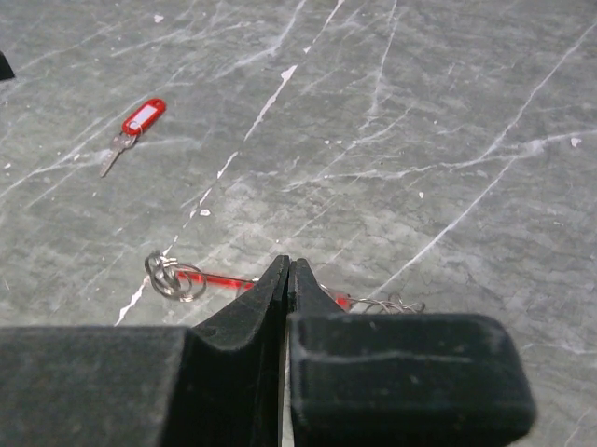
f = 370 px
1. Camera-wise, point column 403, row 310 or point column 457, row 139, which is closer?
point column 403, row 310
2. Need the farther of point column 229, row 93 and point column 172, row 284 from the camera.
point column 229, row 93
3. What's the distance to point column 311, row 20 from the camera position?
0.389 m
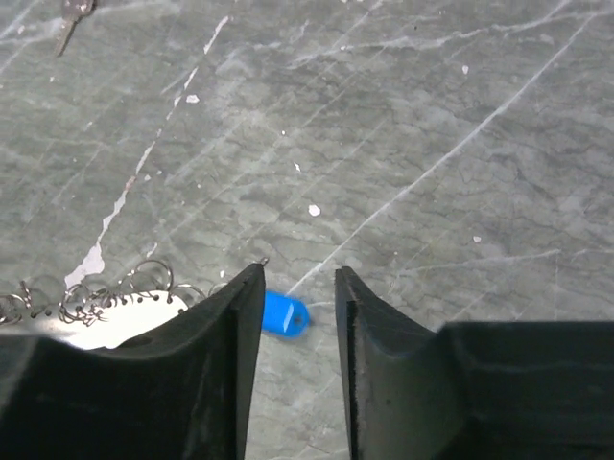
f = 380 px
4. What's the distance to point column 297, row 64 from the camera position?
0.247 m
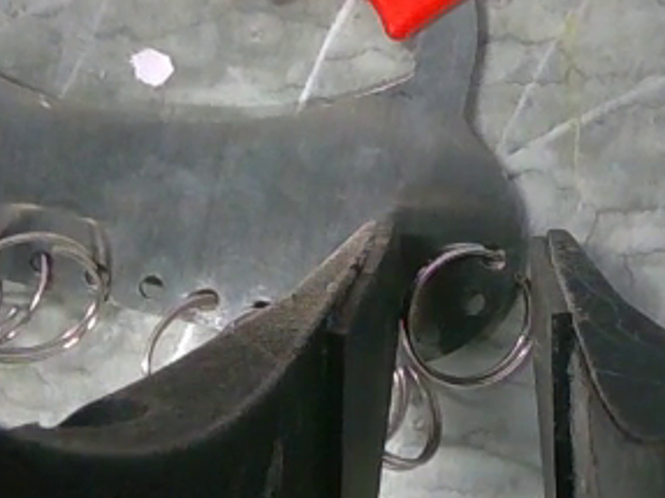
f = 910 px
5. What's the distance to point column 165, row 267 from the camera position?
0.170 m
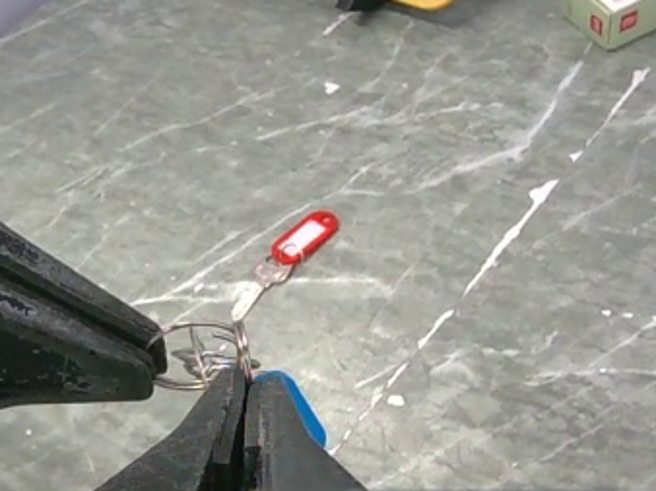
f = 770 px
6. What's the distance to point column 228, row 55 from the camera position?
0.611 m
